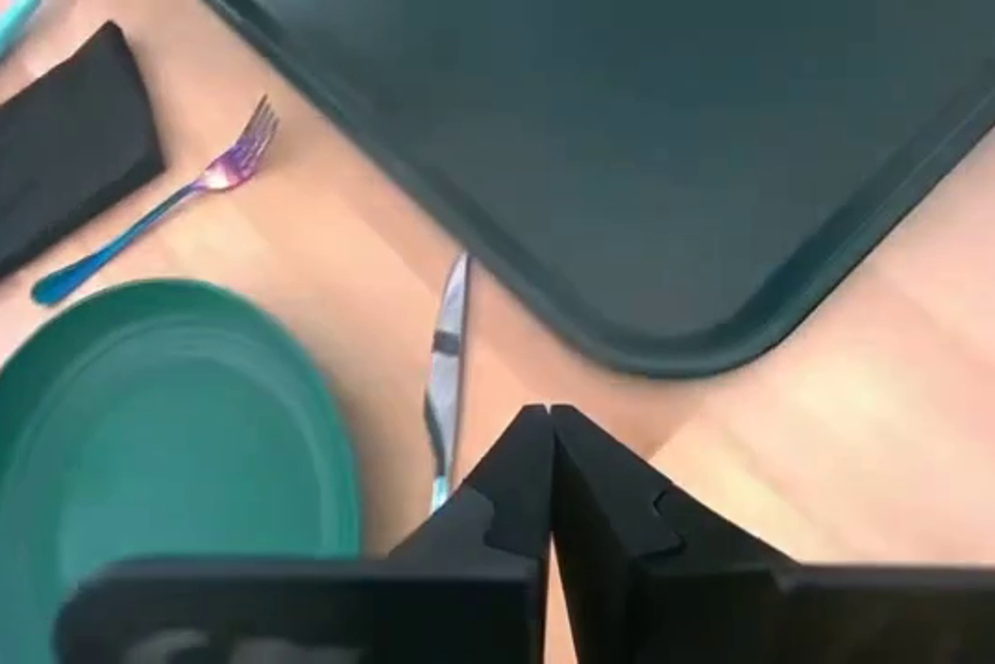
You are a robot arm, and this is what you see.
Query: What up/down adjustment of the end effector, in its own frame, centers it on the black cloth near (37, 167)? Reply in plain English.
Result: In the tool frame, the black cloth near (37, 167)'s up/down displacement from the approach line is 1.8 centimeters up.
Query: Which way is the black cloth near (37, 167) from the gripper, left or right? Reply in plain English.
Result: To center on the black cloth near (37, 167), the arm must translate left.
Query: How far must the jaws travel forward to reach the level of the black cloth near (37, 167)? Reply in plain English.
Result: Along where the gripper points, the separation between its tips and the black cloth near (37, 167) is 30.0 centimeters.
